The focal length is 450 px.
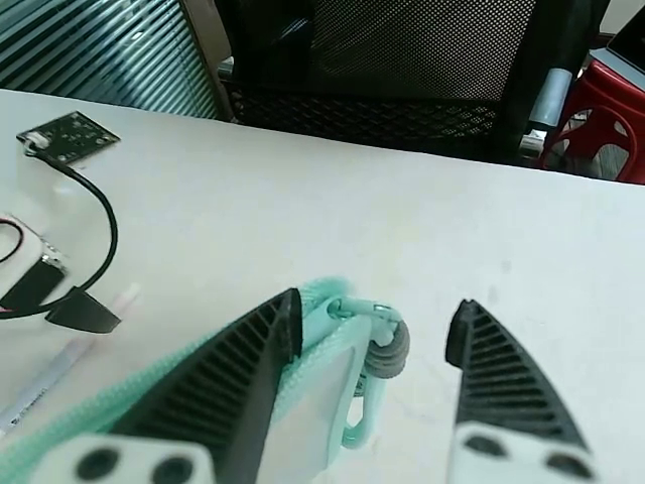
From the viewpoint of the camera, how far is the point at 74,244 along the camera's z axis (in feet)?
1.13

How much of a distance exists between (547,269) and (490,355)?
0.25 meters

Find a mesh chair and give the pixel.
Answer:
(423,61)

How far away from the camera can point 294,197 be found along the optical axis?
35.9 centimetres

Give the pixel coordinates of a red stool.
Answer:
(595, 141)

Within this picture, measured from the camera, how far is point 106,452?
7.6 centimetres

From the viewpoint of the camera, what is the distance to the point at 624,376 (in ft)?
0.94

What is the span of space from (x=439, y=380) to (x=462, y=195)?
0.15m

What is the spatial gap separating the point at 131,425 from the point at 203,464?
17 mm

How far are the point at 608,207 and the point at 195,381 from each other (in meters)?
0.35

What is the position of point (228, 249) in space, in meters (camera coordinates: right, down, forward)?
(-0.078, 0.005, 0.338)

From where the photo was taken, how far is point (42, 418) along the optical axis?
0.28 metres

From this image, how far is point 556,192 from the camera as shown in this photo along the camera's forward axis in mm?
358

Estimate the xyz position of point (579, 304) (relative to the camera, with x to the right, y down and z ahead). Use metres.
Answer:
(0.169, 0.042, 0.312)

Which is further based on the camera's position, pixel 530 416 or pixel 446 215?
pixel 446 215

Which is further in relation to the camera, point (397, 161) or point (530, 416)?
point (397, 161)

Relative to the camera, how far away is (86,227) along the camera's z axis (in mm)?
351

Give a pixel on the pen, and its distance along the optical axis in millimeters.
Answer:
[55, 372], 293 millimeters

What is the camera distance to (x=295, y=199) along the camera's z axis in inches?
14.09
